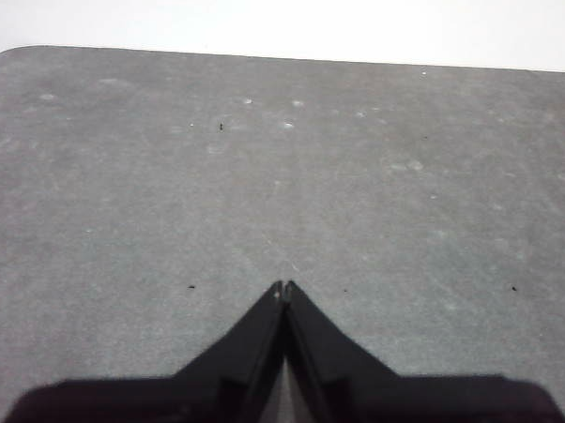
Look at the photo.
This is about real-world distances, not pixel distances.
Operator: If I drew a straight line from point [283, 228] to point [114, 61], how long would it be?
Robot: 45.7 centimeters.
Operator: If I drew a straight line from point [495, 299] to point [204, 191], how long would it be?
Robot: 23.7 centimeters.
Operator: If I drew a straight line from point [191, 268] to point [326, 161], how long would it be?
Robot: 19.3 centimeters.
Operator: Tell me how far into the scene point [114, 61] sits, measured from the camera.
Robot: 63.4 centimeters.
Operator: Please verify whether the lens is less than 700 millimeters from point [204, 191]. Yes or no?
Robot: Yes.
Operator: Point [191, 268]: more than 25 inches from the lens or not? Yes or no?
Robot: No.
